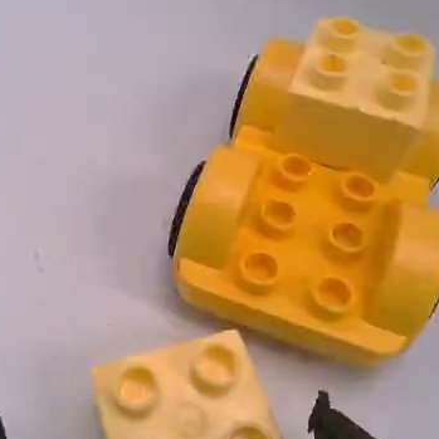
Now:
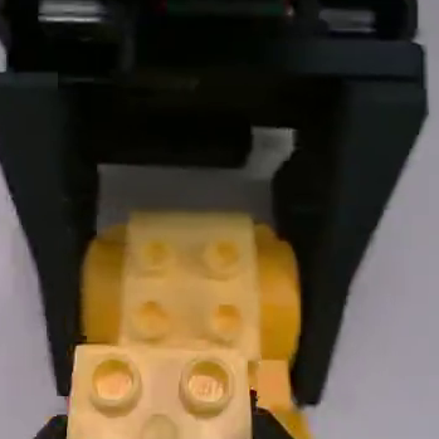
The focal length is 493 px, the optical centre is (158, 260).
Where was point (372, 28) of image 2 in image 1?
out of view
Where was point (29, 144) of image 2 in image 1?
out of view
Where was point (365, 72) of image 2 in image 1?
out of view
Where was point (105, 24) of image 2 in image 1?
out of view
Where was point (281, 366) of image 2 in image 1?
moved
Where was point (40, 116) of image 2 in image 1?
out of view
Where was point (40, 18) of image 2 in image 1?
out of view
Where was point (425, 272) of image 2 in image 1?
out of view
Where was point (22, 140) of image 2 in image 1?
out of view
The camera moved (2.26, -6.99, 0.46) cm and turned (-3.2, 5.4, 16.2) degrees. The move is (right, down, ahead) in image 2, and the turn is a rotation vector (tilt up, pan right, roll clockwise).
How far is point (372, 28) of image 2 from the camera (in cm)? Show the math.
Same point in image 1: out of view, so can't triangulate
Estimated depth ≈ 11.6 cm
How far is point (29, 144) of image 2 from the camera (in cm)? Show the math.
Same point in image 1: out of view, so can't triangulate
Estimated depth ≈ 10.9 cm
